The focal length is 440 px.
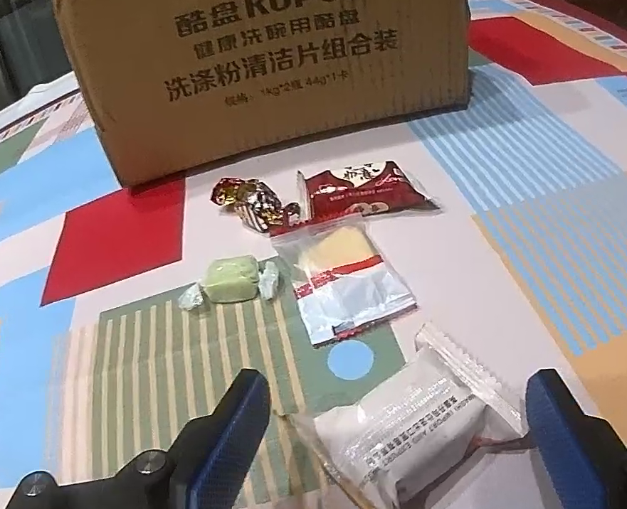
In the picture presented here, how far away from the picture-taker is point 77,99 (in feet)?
1.568

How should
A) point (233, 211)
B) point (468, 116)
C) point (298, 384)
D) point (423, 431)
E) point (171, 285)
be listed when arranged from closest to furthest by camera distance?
point (423, 431) < point (298, 384) < point (171, 285) < point (233, 211) < point (468, 116)

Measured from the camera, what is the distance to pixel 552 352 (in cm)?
13.7

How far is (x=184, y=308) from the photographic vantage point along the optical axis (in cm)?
18.7

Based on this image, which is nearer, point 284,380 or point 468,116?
point 284,380

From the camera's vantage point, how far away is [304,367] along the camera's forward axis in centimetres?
15.7

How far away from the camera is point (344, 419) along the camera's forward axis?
0.377 feet

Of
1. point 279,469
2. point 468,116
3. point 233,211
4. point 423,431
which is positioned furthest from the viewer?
point 468,116

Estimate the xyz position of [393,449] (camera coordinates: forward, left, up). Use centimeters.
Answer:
(10.4, -1.9, -5.1)

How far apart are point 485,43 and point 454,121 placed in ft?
0.521

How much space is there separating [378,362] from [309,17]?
6.87 inches

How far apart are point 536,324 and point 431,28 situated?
0.173m

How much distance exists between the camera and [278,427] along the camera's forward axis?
0.142 m

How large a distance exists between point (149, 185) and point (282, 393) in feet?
0.587

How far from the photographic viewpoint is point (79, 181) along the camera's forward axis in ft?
0.991

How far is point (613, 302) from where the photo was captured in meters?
0.144

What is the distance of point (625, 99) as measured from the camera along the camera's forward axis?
24.9 centimetres

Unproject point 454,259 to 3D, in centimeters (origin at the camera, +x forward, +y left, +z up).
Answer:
(17.8, -5.9, -0.2)

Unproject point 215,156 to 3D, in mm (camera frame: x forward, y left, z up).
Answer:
(256, 60, 59)

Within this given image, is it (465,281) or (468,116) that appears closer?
(465,281)

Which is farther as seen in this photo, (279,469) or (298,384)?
(298,384)

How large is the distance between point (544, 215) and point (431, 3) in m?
0.132

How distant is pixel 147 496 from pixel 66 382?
5.22 inches
